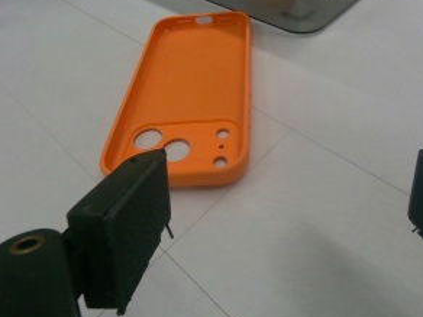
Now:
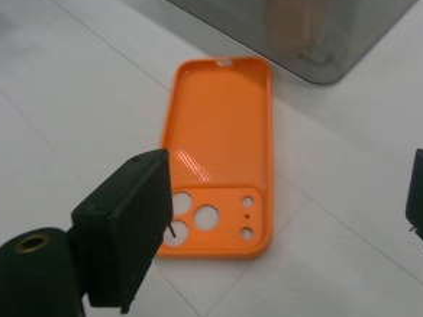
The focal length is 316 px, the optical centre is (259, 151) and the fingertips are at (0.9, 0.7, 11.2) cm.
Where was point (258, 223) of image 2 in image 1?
[234, 151]
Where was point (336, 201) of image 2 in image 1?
[321, 131]
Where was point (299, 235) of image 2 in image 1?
[280, 162]
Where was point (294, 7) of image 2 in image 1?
out of view
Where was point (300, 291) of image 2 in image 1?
[282, 217]
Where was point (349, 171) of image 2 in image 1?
[334, 105]
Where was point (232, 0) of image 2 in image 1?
out of view
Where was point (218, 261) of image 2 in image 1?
[189, 191]
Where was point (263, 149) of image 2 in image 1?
[241, 88]
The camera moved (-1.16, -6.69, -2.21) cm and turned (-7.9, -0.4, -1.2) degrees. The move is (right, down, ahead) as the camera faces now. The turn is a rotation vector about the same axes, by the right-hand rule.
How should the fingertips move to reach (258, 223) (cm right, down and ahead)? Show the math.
Same point in image 1: (234, 151)
Lens distortion: small
Without the rotation = (234, 151) rotated by (7.9, 0.4, 1.2) degrees = (236, 107)
Disparity in y = 107 - 223 = -116 px
Pixels from centre = 107 - 151 = -44 px
Depth = (focal length * move down - pixels from centre * move ahead) / disparity = (316 * (-6.69) - (-44) * (-2.21)) / (-116) = (-2114.04 - 97.24) / (-116) = -2211.28 / (-116) = 19.1 cm
Right of the camera = (x - centre x) * depth / focal length = (258 - 259) * 19.1 / 316 = -0.1 cm
Down from the camera = (y - centre y) * depth / focal length = (223 - 151) * 19.1 / 316 = 4.4 cm
Offset = (right, down, depth) - fingertips = (-0.1, 4.4, 19.1) - (0.9, 0.7, 11.2) = (-1.0, 3.7, 7.9) cm
Would the fingertips close on that exact spot? no
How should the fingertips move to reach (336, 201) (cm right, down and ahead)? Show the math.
Same point in image 1: (321, 131)
Lens distortion: small
Without the rotation = (321, 131) rotated by (7.9, 0.4, 1.2) degrees = (325, 88)
Disparity in y = 88 - 201 = -113 px
Pixels from centre = 88 - 151 = -63 px
Depth = (focal length * move down - pixels from centre * move ahead) / disparity = (316 * (-6.69) - (-63) * (-2.21)) / (-113) = (-2114.04 - 139.23) / (-113) = -2253.27 / (-113) = 19.9 cm
Right of the camera = (x - centre x) * depth / focal length = (336 - 259) * 19.9 / 316 = 4.8 cm
Down from the camera = (y - centre y) * depth / focal length = (201 - 151) * 19.9 / 316 = 3.1 cm
Offset = (right, down, depth) - fingertips = (4.8, 3.1, 19.9) - (0.9, 0.7, 11.2) = (3.9, 2.4, 8.7) cm
Would the fingertips close on that exact spot? no
